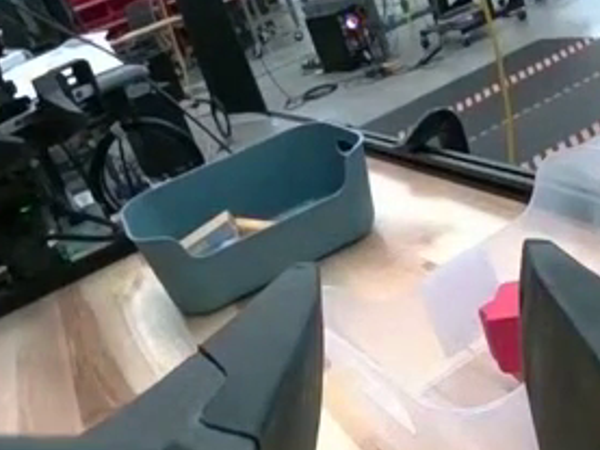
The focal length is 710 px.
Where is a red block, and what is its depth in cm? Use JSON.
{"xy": [499, 314], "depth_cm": 31.0}
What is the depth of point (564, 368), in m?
0.09
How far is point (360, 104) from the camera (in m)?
4.21
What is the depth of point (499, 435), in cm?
24.3
